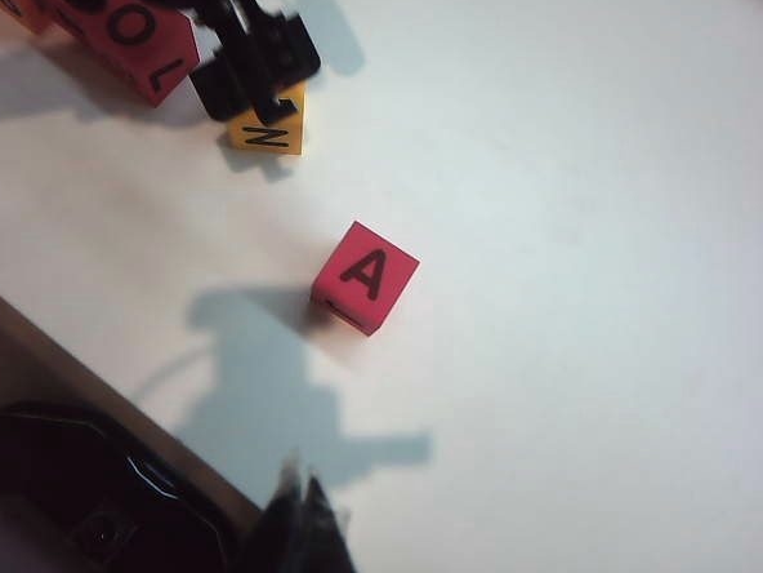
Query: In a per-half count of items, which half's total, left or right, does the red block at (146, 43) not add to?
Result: Right
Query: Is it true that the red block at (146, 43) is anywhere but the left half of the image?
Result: No
